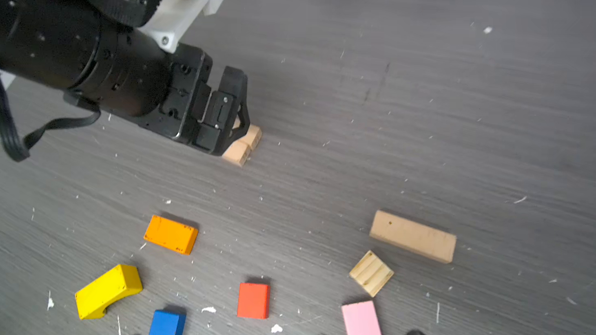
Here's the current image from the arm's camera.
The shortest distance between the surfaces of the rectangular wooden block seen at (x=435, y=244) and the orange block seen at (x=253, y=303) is 11.5 centimeters.
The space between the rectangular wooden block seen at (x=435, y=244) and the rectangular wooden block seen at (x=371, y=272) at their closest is 1.4 centimeters.
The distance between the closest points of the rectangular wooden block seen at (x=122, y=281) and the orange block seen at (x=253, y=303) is 11.5 centimeters.
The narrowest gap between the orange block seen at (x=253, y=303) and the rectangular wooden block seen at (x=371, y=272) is 8.2 centimeters.
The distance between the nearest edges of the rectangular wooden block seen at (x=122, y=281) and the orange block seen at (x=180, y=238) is 3.0 centimeters.
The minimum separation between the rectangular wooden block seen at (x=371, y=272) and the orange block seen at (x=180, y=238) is 17.3 centimeters.
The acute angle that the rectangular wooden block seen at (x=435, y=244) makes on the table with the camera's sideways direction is 21°.
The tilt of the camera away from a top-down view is 26°.
